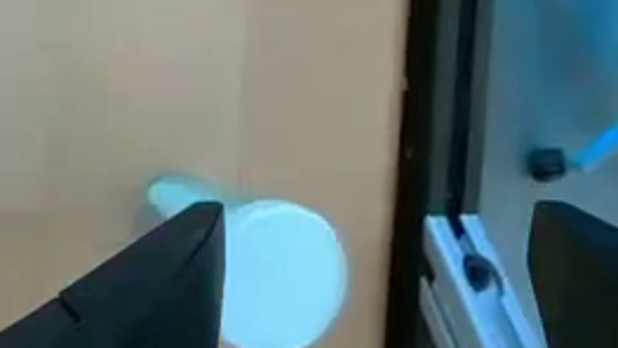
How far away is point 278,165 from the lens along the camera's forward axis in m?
0.202

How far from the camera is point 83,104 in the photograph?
175 millimetres

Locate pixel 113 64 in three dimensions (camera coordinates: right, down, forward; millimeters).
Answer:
(-46, -26, 177)

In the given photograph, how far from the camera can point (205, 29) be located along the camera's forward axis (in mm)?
187

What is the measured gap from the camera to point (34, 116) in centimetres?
17.1

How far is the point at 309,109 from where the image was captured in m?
0.204

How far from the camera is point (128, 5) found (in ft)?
0.582

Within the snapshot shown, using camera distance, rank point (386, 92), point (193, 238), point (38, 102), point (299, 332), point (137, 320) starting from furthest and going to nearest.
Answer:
point (386, 92), point (38, 102), point (299, 332), point (193, 238), point (137, 320)

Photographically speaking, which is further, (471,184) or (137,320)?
(471,184)

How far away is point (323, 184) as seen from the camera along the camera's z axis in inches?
8.21

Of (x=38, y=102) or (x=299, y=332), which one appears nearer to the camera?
(x=299, y=332)

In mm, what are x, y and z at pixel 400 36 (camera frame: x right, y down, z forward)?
(26, -40, 216)

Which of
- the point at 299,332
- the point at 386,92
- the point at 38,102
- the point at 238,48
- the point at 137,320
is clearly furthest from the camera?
the point at 386,92

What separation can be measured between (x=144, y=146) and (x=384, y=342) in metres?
0.093

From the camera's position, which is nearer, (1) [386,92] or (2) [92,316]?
(2) [92,316]

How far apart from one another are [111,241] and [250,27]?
0.207ft

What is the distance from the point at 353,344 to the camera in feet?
0.720

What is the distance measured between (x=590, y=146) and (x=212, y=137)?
4.034ft

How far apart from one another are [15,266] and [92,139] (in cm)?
3.3

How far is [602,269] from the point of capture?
83 mm

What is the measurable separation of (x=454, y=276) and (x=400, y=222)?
23 mm

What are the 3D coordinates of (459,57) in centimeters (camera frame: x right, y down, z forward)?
(4.4, -3.4, 22.3)
